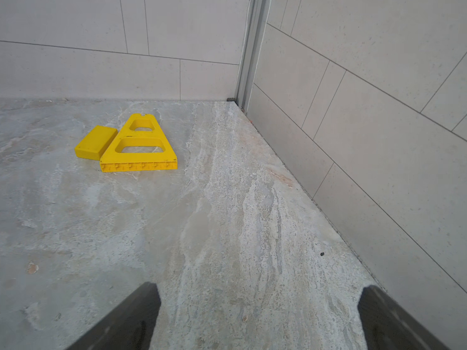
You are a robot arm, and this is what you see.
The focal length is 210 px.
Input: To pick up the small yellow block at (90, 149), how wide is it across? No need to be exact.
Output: 0.04 meters
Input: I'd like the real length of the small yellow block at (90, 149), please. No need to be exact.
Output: 0.06 meters
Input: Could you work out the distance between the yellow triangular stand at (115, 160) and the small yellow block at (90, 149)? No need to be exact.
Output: 0.04 meters
